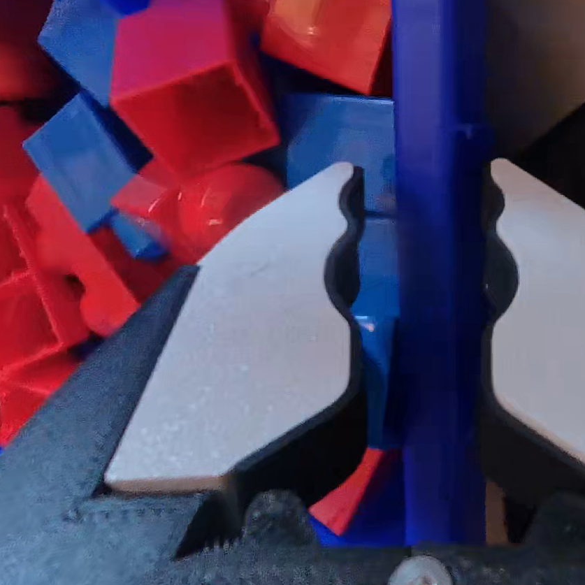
**In this picture, how far from the camera is the spot at pixel (142,186)?**
About 18.9 cm

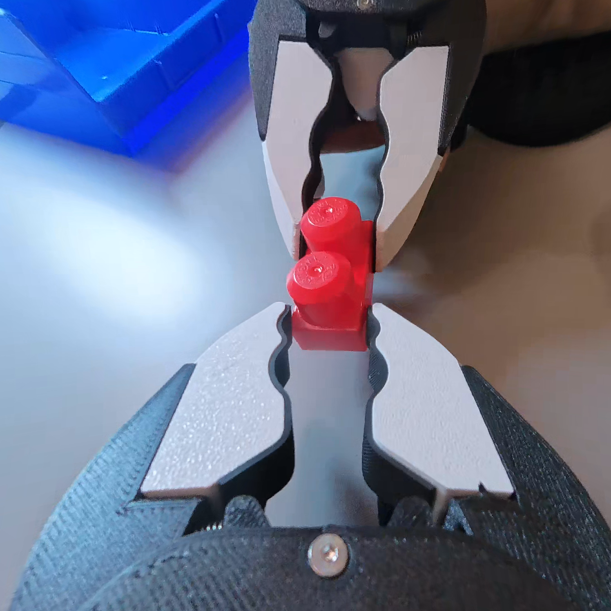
**In this picture, how far from the camera is the table at pixel (65,277)?**
About 24.6 cm

